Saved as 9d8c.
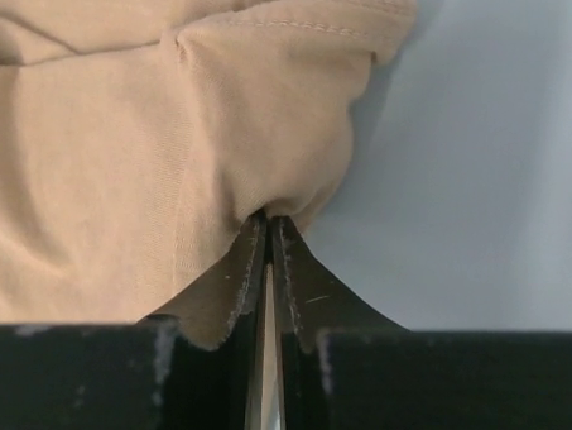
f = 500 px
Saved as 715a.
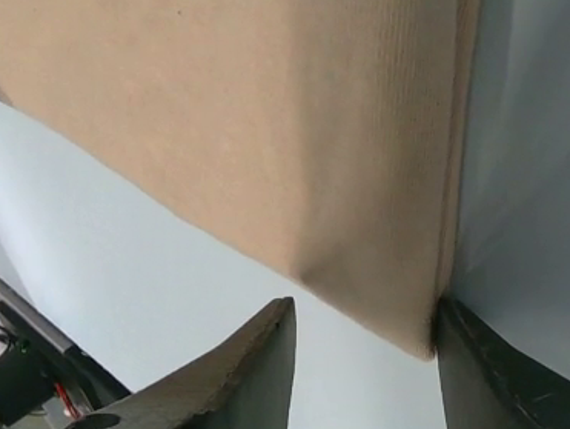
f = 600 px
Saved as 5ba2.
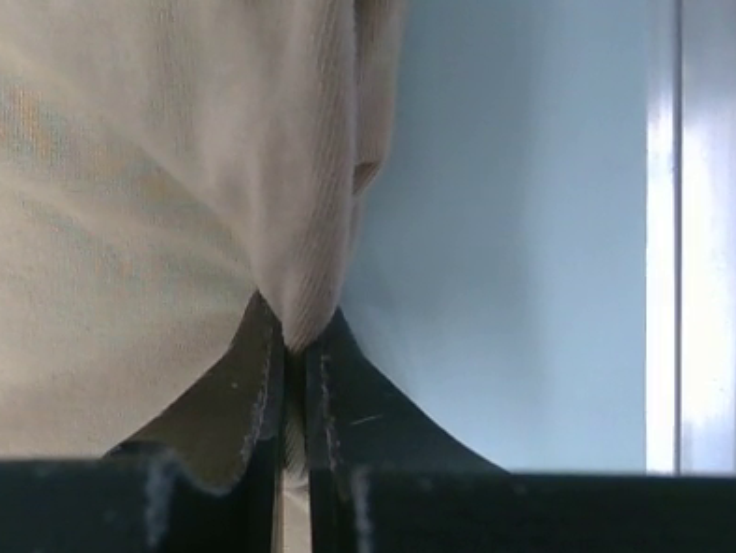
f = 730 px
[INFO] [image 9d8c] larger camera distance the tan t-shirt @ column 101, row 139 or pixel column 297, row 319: tan t-shirt @ column 101, row 139
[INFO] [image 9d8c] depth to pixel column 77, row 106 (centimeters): 20.8
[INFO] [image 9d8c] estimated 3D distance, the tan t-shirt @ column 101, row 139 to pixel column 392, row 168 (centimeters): 12.5
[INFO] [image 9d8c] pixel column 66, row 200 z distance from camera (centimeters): 21.6
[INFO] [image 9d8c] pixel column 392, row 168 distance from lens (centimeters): 16.5
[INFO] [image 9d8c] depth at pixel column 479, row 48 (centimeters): 15.1
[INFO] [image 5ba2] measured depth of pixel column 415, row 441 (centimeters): 8.5
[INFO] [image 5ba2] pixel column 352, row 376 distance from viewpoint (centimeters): 10.9
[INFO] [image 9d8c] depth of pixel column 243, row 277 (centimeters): 10.3
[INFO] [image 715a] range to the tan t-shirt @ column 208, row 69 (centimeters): 15.7
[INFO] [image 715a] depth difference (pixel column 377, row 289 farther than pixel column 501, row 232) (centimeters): 2.4
